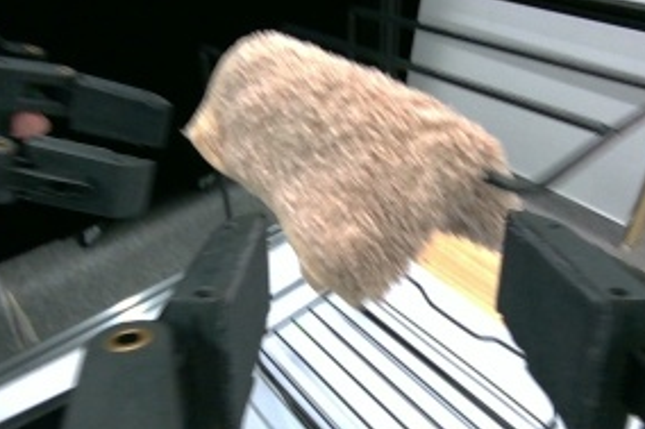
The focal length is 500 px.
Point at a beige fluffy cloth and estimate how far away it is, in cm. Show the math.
Pixel: (362, 160)
Endpoints: (301, 267), (396, 81)
Size in pixels = √((396 − 301)² + (267 − 81)²) = 209 px
Actual size ≈ 7.0 cm
Distance = focal length × actual size / size in pixels = 500 × 7.0 / 209 = 16.7 cm
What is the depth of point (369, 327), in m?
0.437
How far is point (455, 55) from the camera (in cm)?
159.2
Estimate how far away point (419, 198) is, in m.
0.147
